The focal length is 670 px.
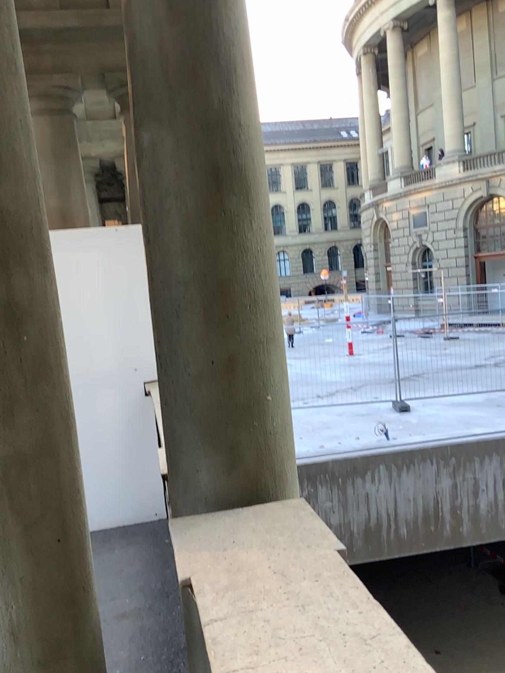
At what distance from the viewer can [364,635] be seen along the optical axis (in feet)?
3.78

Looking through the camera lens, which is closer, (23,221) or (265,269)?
(23,221)

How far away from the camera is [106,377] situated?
468cm

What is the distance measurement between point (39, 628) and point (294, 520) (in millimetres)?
794

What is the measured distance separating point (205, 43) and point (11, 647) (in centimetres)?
178

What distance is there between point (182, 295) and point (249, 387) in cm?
33

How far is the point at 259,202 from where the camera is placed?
2020mm

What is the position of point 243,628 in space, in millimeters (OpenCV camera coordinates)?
(-17, 536, 1228)

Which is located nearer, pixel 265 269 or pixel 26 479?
pixel 26 479

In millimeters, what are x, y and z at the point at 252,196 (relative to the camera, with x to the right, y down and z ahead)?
(1, -415, 2006)

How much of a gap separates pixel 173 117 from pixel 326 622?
1.37 metres

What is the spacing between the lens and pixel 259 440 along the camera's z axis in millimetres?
1995

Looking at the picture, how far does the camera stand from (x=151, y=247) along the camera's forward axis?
6.49ft

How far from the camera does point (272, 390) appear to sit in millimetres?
2018

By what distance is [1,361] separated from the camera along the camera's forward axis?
1.84 meters

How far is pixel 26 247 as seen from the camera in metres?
1.88

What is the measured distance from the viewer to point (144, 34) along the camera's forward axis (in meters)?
1.89

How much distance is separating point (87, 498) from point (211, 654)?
371 cm

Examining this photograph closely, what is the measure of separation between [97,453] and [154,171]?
123 inches

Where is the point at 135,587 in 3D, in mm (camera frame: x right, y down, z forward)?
(-640, 1371, 3669)
